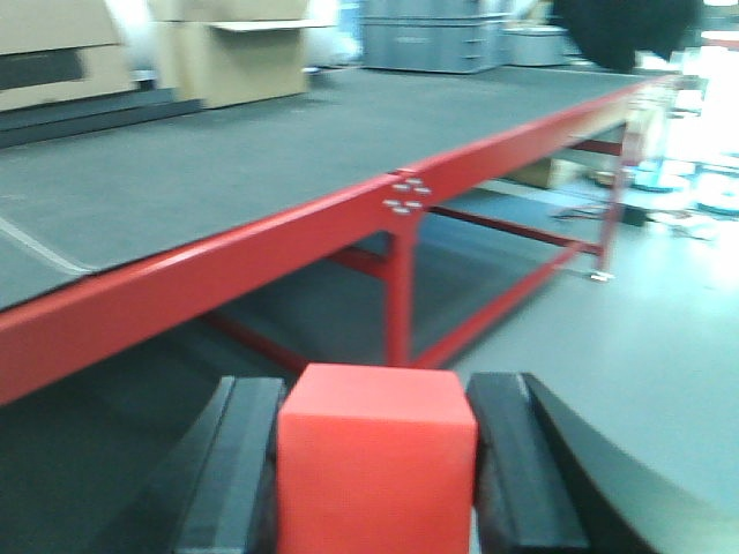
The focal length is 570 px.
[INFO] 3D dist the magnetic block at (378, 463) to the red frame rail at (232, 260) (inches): 30.2
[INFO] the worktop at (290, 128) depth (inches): 57.1
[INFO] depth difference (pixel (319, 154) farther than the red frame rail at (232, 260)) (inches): 15.5
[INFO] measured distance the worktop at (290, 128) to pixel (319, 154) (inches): 10.1
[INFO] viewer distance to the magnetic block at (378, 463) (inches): 3.9
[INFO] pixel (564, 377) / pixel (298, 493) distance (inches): 70.3
